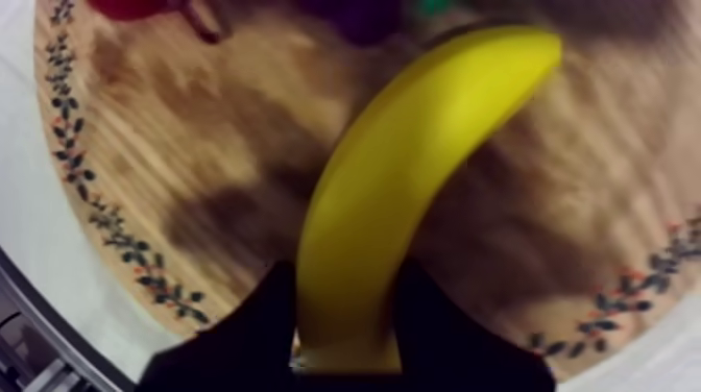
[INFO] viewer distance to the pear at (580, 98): can't see any pear
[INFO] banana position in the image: (417, 188)
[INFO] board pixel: (188, 156)
